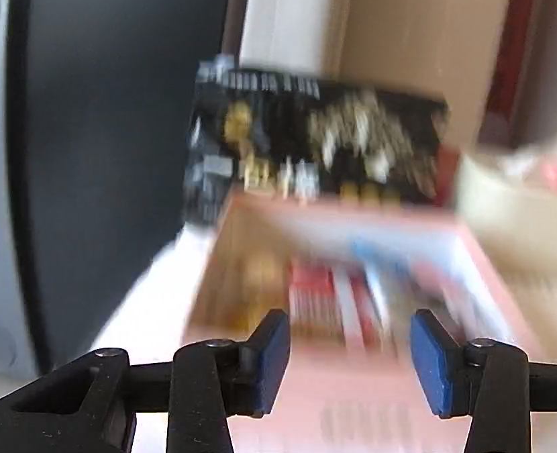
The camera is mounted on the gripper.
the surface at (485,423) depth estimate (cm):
7
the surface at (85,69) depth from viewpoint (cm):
63
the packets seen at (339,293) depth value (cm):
32
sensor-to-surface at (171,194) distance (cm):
67
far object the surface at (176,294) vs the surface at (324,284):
surface at (176,294)
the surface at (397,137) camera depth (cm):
45
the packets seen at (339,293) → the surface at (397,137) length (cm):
20
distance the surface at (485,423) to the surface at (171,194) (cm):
63
